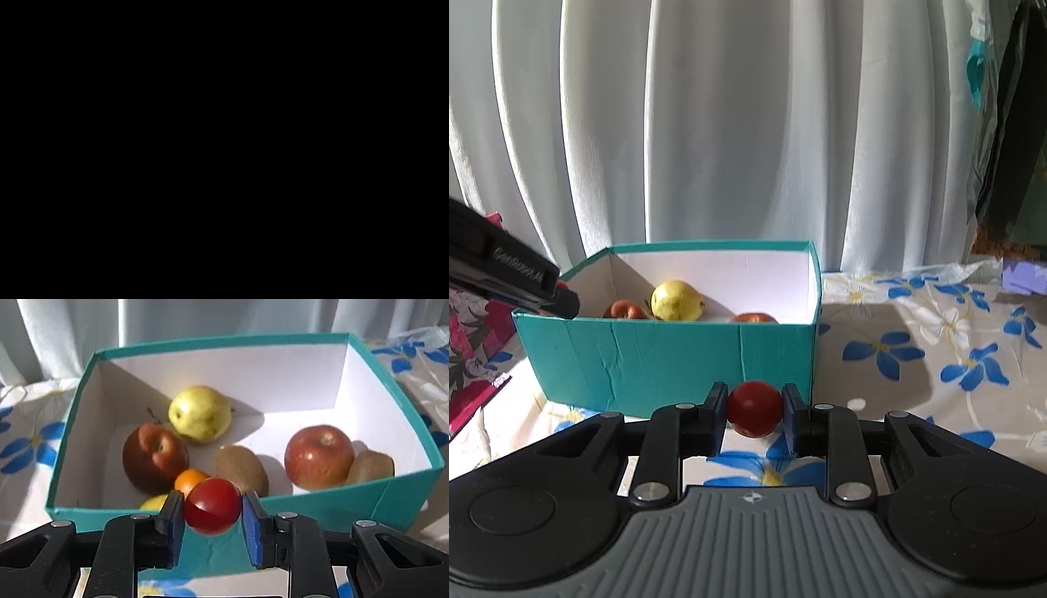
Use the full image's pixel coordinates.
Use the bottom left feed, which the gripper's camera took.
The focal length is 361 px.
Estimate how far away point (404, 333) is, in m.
0.57
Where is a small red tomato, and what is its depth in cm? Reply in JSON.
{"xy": [212, 504], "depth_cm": 13.3}
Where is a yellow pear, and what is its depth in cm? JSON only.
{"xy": [200, 413], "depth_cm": 37.1}
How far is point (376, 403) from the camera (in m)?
0.33
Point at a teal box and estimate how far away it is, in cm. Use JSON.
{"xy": [349, 503], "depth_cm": 22.6}
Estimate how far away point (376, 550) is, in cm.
7.8
